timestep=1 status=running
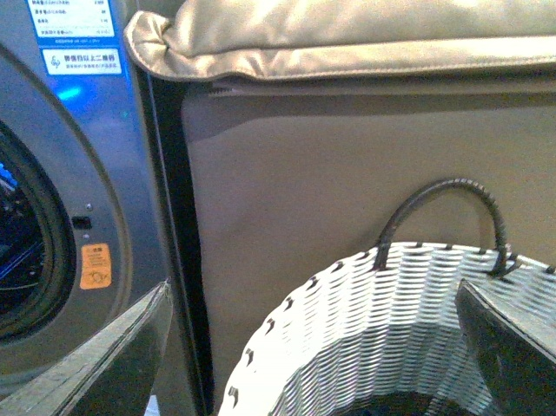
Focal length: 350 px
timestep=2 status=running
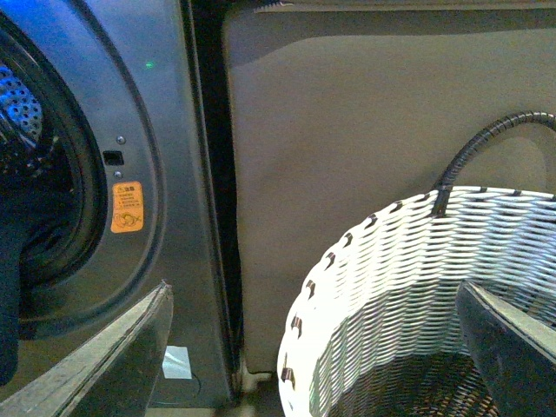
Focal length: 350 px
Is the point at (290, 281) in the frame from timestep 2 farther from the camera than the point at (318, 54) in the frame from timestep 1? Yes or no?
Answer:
yes
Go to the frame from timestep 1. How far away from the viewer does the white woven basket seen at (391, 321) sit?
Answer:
approx. 415 millimeters
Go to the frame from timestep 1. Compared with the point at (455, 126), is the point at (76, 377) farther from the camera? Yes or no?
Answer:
no
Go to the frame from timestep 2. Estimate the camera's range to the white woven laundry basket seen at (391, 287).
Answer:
approx. 369 millimeters
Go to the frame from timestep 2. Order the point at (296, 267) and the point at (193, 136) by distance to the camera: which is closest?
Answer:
the point at (193, 136)
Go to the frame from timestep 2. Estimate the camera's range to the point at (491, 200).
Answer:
approx. 340 millimeters
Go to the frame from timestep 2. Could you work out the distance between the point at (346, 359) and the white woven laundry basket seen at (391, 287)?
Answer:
approx. 98 millimeters
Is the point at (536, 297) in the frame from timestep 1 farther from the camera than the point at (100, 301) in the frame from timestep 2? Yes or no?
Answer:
no
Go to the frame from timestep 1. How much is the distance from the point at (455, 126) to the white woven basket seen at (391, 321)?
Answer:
approx. 233 millimeters
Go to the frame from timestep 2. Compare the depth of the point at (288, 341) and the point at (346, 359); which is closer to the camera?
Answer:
the point at (288, 341)
